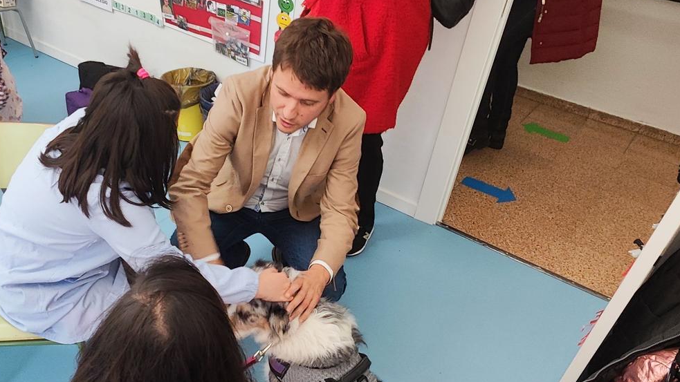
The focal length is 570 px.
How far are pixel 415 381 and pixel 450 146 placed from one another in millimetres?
1151

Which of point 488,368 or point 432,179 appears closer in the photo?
point 488,368

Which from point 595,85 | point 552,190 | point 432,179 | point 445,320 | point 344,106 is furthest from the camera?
point 595,85

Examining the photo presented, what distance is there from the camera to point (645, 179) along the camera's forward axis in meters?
3.74

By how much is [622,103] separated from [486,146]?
1168 millimetres

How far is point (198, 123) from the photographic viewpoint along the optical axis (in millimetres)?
3349

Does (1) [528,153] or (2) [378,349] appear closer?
(2) [378,349]

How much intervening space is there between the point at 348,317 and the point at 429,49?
1529 mm

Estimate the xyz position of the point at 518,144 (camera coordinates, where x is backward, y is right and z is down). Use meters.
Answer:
(-3.98, 1.14, -0.28)

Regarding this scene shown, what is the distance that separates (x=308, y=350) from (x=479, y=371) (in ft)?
3.48

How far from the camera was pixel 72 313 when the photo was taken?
148 cm

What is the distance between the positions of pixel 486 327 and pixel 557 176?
152 centimetres

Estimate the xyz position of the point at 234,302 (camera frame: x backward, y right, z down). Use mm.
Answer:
(-1499, -290, 304)

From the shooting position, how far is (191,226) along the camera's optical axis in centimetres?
178

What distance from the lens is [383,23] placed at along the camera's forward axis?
223 centimetres

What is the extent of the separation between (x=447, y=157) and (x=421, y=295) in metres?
0.69

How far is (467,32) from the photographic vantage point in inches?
102

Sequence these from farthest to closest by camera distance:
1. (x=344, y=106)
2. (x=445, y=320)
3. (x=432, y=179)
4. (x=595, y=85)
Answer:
(x=595, y=85)
(x=432, y=179)
(x=445, y=320)
(x=344, y=106)

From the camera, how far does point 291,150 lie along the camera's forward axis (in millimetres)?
1964

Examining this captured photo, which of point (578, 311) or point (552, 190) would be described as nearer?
point (578, 311)

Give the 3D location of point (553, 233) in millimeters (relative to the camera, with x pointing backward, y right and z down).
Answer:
(-3125, 1084, 238)

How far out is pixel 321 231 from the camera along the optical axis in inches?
77.0

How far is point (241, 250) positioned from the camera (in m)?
2.19
